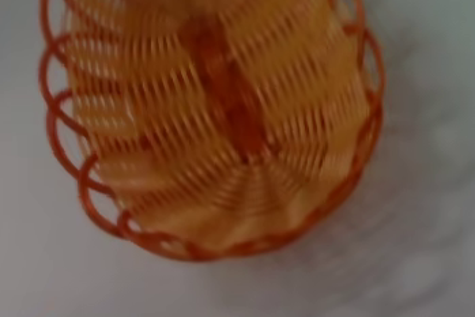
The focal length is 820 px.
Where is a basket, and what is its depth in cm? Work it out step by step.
Pixel: (217, 51)
Edges: (43, 93), (377, 45)
Span in the image = sqrt((377 - 43)^2 + (93 - 45)^2) = 337 px
True span: about 15.2 cm
Depth = focal length * true span / span in the image = 820 * 15.2 / 337 = 37.0 cm
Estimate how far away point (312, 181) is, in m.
0.33
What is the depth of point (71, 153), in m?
0.35
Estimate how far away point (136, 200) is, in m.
0.33
